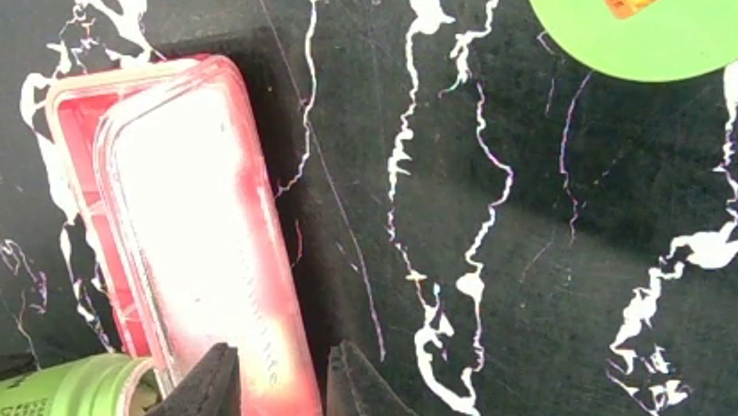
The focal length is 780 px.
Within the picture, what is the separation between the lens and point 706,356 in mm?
185

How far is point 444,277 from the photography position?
20.6 cm

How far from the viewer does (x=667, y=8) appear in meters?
0.144

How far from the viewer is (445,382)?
219mm

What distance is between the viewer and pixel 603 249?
0.185 meters

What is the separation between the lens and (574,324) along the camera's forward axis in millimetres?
196

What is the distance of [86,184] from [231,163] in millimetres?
54

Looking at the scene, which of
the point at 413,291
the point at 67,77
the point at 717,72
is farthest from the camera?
the point at 67,77

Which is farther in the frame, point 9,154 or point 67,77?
point 9,154

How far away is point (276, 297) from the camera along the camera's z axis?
0.216m

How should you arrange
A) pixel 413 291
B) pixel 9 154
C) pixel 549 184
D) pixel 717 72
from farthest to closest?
pixel 9 154 → pixel 413 291 → pixel 549 184 → pixel 717 72

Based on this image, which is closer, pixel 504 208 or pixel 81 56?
pixel 504 208

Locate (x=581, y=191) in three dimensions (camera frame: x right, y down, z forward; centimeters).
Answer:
(4.8, -0.3, 18.2)

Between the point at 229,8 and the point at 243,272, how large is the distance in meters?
0.072

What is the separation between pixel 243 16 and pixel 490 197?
0.078 m

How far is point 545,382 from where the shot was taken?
205 mm

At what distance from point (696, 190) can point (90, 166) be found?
0.163 meters

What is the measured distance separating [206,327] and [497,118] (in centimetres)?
10.3

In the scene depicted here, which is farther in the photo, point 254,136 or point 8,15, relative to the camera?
point 8,15

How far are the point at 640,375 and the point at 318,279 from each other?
8.8 cm

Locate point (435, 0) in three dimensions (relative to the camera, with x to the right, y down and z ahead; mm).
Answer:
(14, -46, 179)

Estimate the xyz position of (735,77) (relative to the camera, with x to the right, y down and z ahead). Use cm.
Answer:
(7.1, -2.5, 16.1)

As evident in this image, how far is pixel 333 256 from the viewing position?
21.8cm
